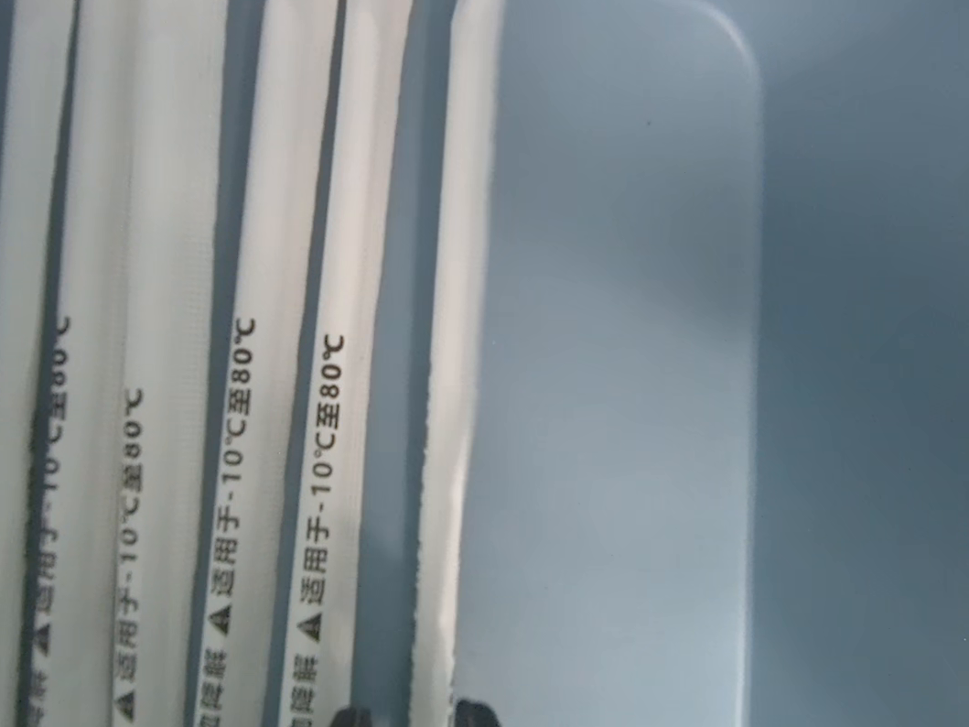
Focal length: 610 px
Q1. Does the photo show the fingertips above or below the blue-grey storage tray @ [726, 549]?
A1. below

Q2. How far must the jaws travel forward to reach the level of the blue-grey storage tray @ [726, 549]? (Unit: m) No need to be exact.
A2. 0.04

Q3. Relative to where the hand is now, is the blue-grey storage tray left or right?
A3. right

